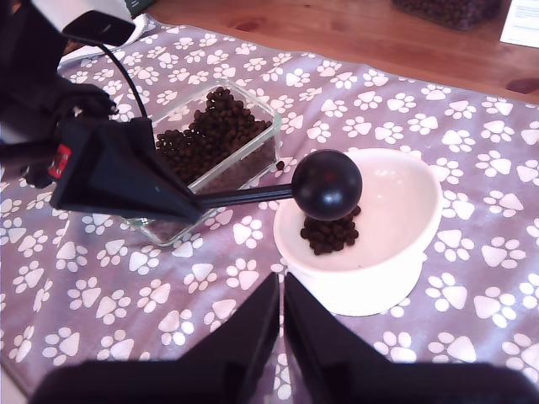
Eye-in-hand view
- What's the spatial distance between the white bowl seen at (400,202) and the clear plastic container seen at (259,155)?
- Around 15.8cm.
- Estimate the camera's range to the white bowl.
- Around 28.3cm.
